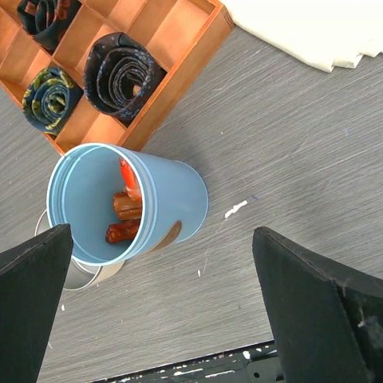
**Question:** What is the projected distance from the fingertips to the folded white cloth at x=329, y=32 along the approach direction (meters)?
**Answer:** 0.239m

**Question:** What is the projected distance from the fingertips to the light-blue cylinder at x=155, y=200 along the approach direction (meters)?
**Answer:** 0.078m

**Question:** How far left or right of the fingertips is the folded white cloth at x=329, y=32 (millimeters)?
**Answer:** 165mm right

